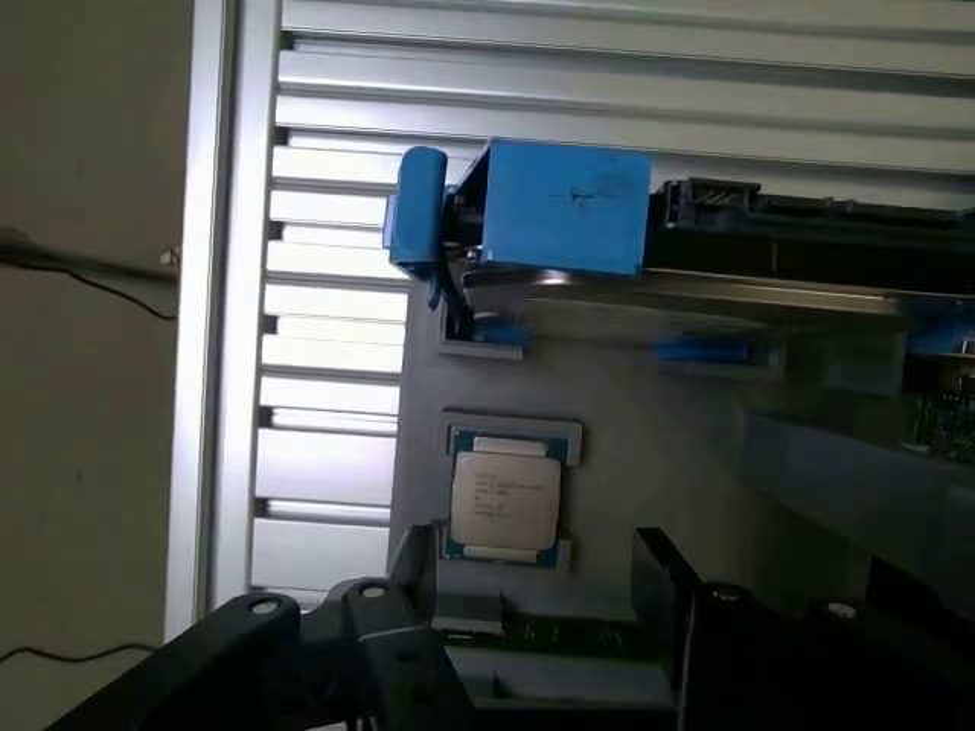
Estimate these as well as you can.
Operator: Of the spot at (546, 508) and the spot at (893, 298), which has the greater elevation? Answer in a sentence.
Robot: It's the spot at (893, 298).
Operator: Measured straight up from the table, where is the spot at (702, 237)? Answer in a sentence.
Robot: It's 154 millimeters up.
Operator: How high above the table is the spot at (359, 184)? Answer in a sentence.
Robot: Its height is 0 millimeters.
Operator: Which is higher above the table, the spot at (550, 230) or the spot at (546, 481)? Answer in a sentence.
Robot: The spot at (550, 230) is higher.
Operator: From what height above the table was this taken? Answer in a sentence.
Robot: It's 255 millimeters up.
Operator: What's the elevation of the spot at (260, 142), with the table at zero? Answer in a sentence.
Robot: It's 0 millimeters up.
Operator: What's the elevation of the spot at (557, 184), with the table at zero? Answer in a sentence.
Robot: Its height is 159 millimeters.
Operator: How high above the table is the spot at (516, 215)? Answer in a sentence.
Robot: Its height is 160 millimeters.
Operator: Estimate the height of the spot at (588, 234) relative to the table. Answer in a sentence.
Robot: It's 160 millimeters up.
